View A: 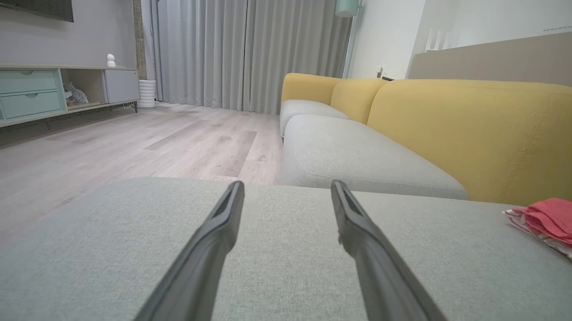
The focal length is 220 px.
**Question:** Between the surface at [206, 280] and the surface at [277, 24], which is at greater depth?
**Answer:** The surface at [277, 24]

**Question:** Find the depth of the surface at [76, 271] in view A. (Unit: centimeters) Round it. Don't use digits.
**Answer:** Twenty-one centimetres

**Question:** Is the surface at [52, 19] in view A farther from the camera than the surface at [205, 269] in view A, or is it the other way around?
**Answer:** The surface at [52, 19] in view A

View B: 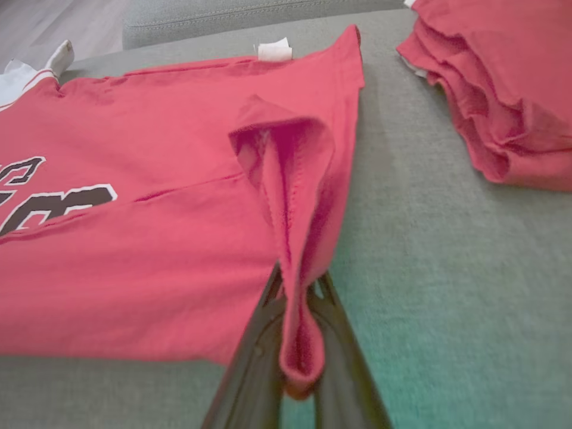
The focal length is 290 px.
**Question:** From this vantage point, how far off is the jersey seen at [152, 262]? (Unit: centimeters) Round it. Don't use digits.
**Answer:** Fourteen centimetres

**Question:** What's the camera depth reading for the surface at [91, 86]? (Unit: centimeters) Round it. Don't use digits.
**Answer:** Twenty-six centimetres

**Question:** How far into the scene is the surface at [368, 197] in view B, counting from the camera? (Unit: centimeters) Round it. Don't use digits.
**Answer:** Sixteen centimetres

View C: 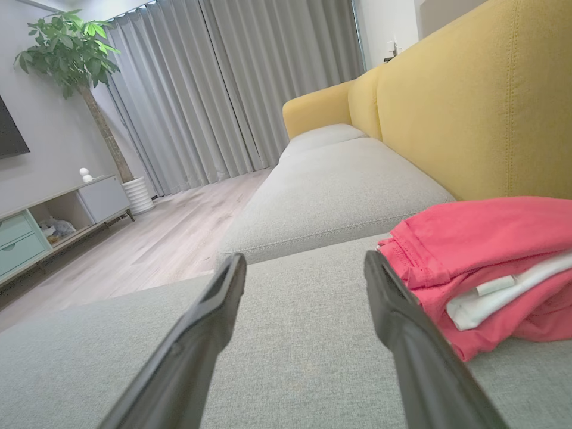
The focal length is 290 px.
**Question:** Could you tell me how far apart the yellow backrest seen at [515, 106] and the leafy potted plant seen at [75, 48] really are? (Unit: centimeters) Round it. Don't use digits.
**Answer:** Three hundred forty-six centimetres

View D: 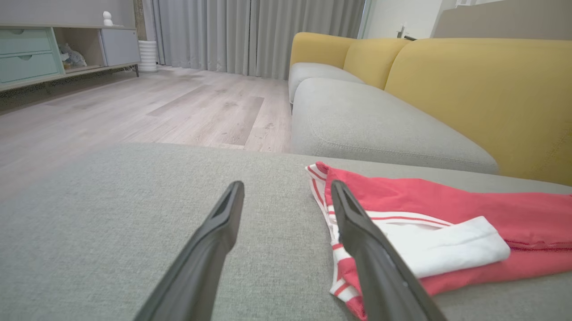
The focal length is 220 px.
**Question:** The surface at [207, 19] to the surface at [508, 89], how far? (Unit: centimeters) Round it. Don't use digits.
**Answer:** Three hundred forty-eight centimetres

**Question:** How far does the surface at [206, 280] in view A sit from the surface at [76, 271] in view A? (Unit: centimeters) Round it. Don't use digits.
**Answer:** Twenty-five centimetres

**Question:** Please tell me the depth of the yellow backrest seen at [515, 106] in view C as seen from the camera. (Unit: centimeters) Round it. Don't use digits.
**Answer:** Forty-six centimetres

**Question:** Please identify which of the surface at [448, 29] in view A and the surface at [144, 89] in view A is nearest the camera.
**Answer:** The surface at [448, 29] in view A

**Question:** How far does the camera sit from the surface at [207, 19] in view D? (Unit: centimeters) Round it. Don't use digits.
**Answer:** Two hundred ninety-eight centimetres

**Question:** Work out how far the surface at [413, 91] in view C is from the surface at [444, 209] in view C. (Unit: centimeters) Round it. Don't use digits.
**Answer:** Seventy-four centimetres

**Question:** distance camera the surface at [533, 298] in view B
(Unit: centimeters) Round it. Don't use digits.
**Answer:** Twelve centimetres

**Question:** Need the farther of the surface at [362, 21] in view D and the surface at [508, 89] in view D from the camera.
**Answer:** The surface at [362, 21] in view D

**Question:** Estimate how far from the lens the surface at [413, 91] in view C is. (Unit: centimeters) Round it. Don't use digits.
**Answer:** Eighty-eight centimetres

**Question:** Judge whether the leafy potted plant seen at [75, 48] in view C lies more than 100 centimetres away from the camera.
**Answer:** Yes

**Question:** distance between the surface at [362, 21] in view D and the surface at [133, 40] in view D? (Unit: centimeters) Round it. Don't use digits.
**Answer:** Two hundred eighty-two centimetres

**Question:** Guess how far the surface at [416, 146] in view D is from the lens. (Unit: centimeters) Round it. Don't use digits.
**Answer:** Fifty-six centimetres

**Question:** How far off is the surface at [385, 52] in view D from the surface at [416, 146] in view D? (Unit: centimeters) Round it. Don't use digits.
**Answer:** One hundred twenty-seven centimetres

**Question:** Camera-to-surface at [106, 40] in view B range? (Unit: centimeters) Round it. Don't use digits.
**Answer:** One hundred twenty-three centimetres

